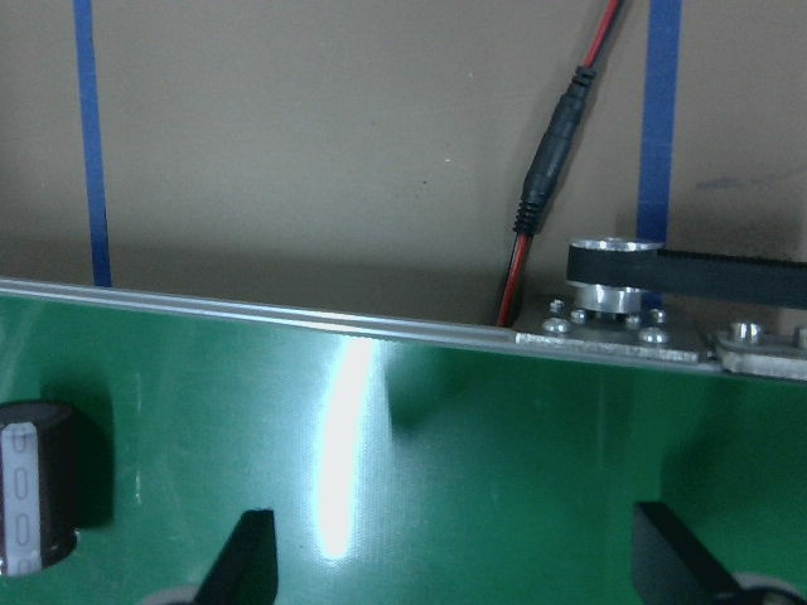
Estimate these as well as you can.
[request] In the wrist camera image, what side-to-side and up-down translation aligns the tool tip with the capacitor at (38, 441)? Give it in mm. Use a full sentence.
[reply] Centering the claw on the capacitor means moving it 134 millimetres left and 10 millimetres up.
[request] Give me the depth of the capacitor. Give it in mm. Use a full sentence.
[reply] From where the picture was taken, the capacitor is about 192 millimetres away.
